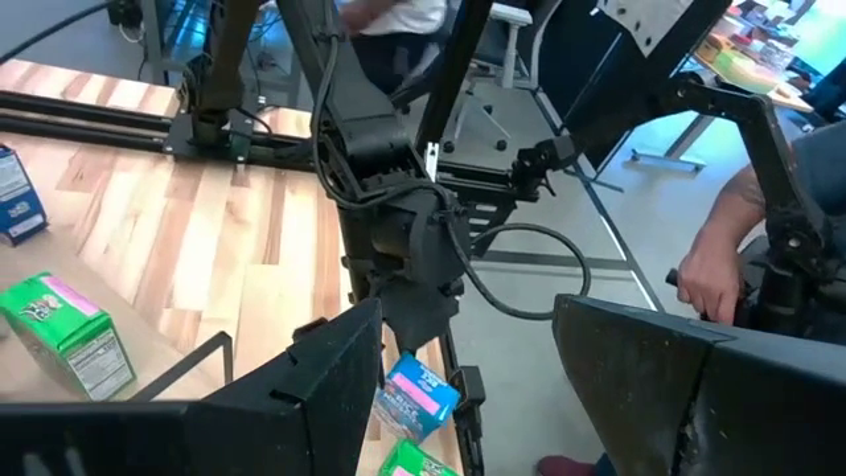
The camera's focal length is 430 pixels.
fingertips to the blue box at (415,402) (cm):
35.8
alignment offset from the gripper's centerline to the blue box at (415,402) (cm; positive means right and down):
[-2.3, 24.8]
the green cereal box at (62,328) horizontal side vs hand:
left
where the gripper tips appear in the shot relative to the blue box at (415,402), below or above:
above
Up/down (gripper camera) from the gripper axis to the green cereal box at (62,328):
down
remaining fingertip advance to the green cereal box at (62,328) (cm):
19.0
